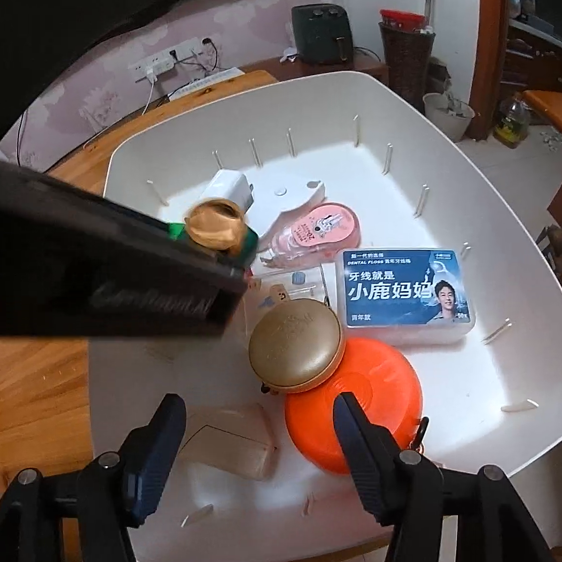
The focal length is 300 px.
Which way should the gripper drift, right or left, to bump into the blue floss box at (403, 289)?
Right.
To drag the blue floss box at (403, 289) toward the centre of the photo, which way should it be pulled, left or right?
Left.
